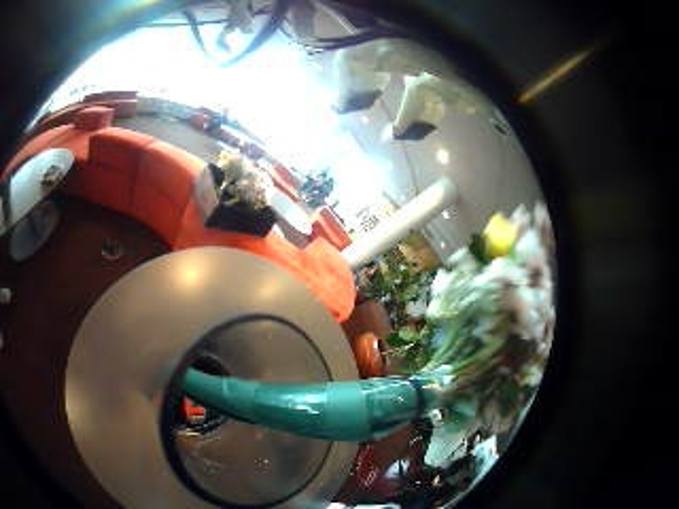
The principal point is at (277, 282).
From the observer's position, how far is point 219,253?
1.407 ft

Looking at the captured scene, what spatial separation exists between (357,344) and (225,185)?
207.2cm

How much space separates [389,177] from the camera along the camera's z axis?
3785 millimetres

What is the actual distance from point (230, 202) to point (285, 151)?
5.014 meters

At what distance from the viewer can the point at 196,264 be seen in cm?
36.2

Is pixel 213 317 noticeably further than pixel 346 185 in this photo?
No

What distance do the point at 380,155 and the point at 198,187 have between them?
528.5cm

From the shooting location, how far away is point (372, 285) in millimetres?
2947

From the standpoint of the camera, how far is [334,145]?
3795mm

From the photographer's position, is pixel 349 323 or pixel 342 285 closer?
pixel 342 285

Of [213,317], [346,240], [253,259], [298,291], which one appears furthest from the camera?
[346,240]

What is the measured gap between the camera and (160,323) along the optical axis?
247 millimetres

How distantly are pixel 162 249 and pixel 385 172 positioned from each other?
6.159 m

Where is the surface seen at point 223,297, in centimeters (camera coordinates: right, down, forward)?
(-12.4, 3.7, 37.1)

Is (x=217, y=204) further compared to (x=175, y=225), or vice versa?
(x=175, y=225)

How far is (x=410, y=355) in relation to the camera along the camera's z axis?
98.1 cm

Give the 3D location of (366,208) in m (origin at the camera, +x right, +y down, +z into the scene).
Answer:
(3.404, -2.776, 5.141)

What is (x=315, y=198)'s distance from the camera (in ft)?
15.987

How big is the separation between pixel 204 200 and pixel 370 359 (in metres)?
2.069

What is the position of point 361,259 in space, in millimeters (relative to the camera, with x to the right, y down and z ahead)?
(1642, -433, 2782)

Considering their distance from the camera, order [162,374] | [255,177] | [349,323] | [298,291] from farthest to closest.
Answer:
[349,323]
[255,177]
[298,291]
[162,374]

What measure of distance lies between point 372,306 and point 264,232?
151.25 inches

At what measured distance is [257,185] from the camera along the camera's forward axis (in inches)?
31.69
